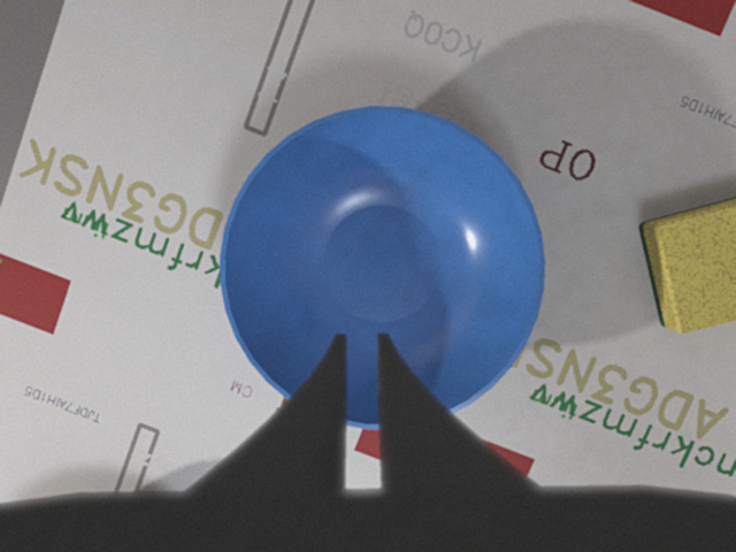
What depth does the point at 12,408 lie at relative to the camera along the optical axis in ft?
1.353

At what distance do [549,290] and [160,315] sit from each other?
0.257m

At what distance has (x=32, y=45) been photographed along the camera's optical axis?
1289mm

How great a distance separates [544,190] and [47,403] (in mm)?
360

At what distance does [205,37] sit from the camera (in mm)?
382

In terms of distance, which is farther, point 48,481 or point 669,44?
point 48,481

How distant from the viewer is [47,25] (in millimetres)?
1284

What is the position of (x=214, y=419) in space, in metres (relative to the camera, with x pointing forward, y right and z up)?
(0.409, -0.104, -0.097)

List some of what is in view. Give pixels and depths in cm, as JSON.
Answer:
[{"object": "bowl", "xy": [383, 257], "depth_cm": 39.0}]

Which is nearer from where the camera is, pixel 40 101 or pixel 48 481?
pixel 40 101

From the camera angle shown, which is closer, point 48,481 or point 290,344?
point 290,344

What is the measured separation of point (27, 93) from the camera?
1301mm

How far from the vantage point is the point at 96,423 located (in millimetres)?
412

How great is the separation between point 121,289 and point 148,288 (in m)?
0.019

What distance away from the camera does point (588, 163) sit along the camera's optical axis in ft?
1.259

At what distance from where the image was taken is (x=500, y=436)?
40.5 cm

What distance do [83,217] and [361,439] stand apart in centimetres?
23.6

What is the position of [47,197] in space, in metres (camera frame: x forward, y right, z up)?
(0.396, -0.210, 0.052)
